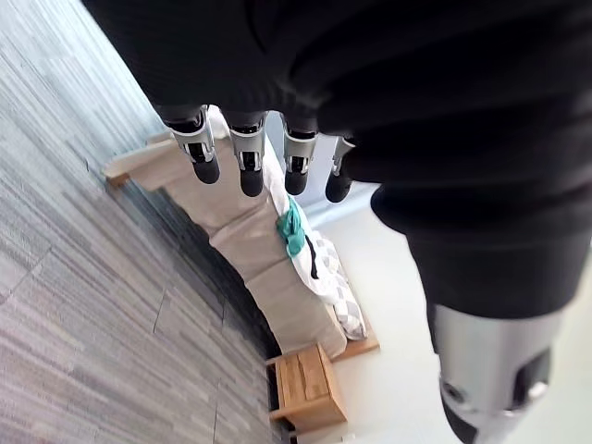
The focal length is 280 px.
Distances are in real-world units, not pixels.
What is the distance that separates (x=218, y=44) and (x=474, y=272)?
0.08m

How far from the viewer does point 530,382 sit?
0.08 meters

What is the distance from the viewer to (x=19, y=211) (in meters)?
0.76

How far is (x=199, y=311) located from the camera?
1.43m

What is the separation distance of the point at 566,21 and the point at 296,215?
1.47m

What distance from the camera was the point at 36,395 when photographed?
61.9 centimetres

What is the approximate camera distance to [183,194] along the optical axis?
128.9cm

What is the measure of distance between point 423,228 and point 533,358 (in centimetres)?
5.1

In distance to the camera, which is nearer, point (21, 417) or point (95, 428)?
point (21, 417)

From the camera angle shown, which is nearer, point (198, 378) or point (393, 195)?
point (393, 195)

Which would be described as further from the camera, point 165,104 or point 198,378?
point 198,378

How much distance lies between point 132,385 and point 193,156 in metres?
1.01

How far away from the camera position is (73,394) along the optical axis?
0.70m

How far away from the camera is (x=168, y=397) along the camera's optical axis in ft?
3.28

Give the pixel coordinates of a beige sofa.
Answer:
(268, 268)

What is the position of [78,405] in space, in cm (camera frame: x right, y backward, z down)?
(-56.6, -69.7, 43.7)

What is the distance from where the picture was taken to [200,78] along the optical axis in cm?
7.5

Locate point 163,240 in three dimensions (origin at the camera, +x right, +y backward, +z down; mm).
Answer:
(-692, -1387, 46)
